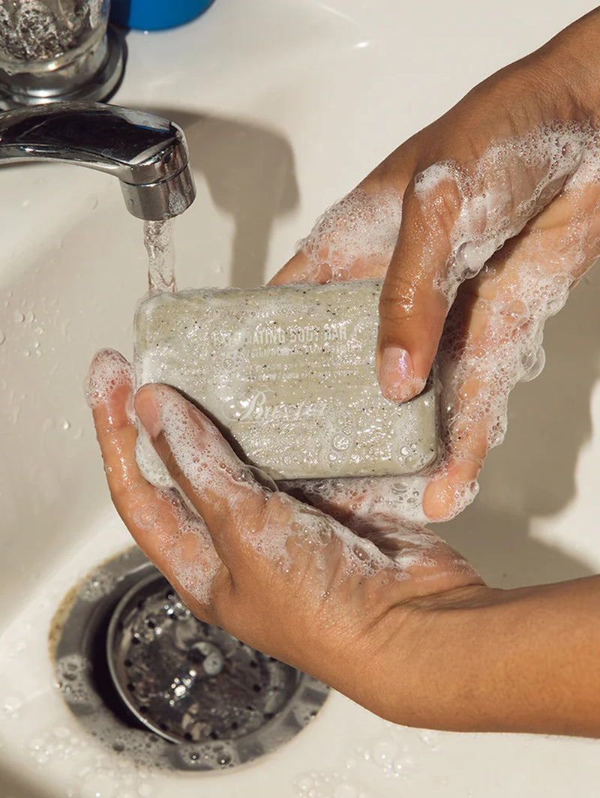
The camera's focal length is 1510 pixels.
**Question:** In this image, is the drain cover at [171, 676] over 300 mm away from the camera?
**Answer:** Yes.

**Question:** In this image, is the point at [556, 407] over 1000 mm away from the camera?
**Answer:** No.

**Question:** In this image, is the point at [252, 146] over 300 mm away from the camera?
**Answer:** Yes.

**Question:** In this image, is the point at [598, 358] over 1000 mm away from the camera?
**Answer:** No.

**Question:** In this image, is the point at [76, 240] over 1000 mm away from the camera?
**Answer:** No.

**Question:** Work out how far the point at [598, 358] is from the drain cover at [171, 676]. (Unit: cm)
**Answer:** 22.8

